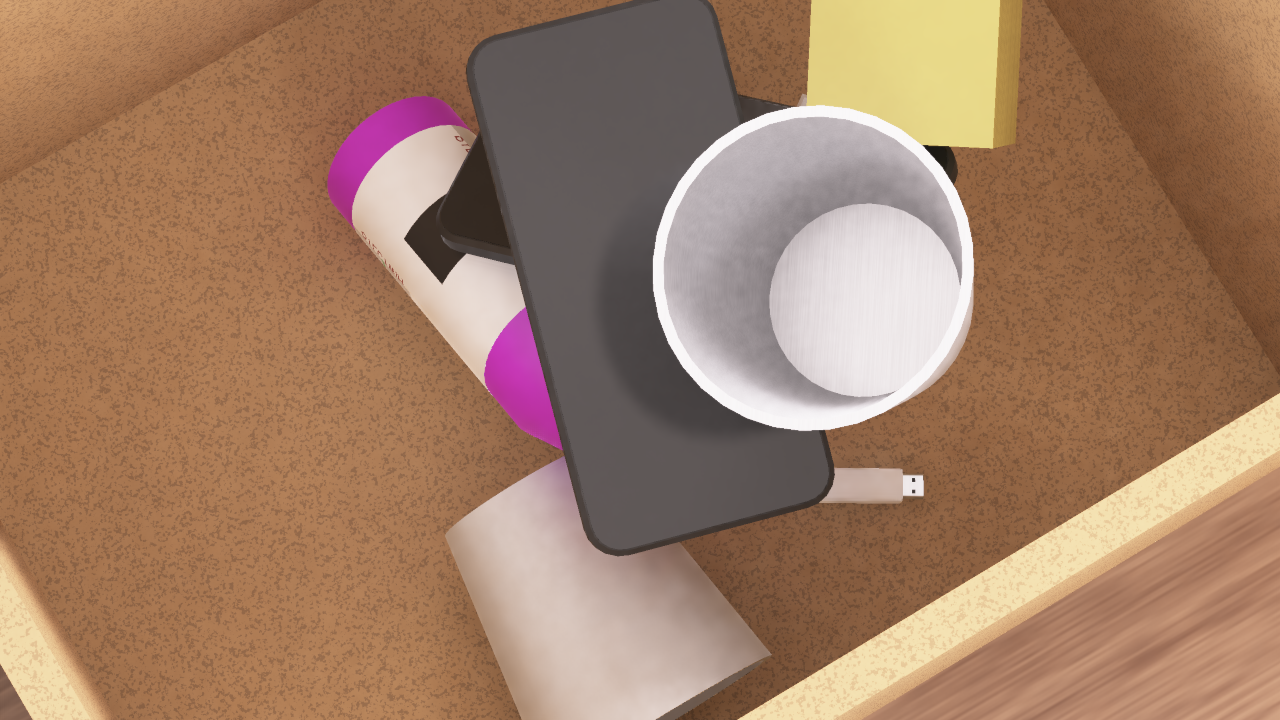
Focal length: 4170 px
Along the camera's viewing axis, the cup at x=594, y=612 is 1.24 m out.
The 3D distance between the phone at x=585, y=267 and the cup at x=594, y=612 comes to 0.11 m.
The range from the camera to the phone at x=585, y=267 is 1.21 m.
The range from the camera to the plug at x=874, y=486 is 1.32 m.
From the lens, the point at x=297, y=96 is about 1.34 m away.
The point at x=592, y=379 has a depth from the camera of 1.21 m.
